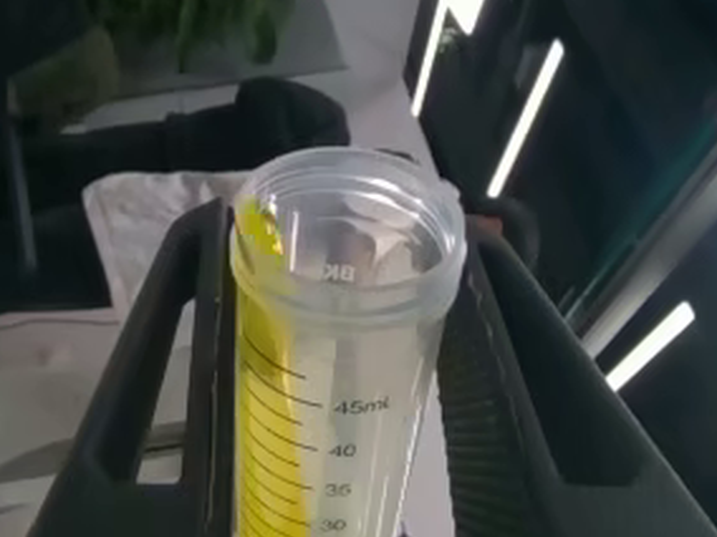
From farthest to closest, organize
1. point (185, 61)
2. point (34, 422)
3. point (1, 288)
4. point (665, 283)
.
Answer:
point (665, 283), point (185, 61), point (34, 422), point (1, 288)

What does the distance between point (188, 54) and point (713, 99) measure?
1920 mm

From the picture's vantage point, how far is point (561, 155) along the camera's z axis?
4588 millimetres

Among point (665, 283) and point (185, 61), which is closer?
point (185, 61)

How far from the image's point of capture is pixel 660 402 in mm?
4296

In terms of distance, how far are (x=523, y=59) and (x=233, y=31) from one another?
2.374 metres

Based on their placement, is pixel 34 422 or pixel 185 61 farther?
pixel 185 61

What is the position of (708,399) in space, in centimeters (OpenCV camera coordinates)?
(162.7, 61.7, 403.5)

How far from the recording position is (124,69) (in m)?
2.855

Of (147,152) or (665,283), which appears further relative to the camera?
(665,283)

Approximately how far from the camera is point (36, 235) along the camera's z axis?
1395mm

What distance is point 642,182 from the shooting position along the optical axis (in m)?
4.083

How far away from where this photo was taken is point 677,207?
133.25 inches

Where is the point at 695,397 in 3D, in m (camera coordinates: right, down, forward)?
(1.593, 0.615, 4.093)

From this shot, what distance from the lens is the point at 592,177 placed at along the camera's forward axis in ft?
14.450

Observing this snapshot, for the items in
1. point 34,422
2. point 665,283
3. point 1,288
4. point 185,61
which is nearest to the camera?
point 1,288

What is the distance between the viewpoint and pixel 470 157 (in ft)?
17.420

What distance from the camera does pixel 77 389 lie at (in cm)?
188.0

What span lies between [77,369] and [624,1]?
3.253 m

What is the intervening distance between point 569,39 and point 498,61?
25.91 inches

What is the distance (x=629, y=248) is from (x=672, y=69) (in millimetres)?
871

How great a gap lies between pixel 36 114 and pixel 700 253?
2960 mm

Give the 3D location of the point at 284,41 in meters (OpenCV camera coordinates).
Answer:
(-0.299, -0.896, 3.227)
